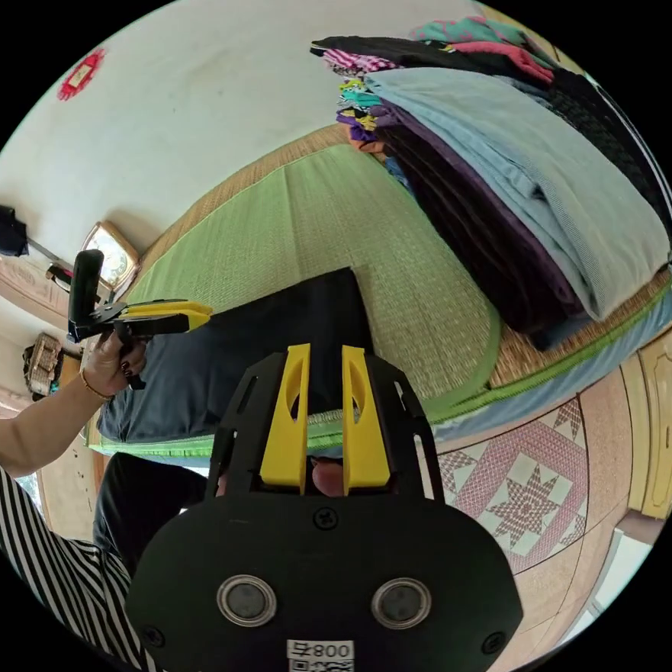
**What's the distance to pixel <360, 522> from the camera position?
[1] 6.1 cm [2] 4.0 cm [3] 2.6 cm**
[2] 4.0 cm

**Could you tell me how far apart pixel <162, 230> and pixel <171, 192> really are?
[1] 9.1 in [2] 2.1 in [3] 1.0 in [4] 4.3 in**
[1] 9.1 in

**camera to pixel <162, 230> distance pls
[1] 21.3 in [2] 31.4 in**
[2] 31.4 in

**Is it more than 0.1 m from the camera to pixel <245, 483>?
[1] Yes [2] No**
[2] No

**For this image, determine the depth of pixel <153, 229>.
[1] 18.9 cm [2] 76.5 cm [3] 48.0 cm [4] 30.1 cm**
[2] 76.5 cm

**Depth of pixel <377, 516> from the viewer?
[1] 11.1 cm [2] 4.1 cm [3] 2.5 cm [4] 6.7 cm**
[2] 4.1 cm

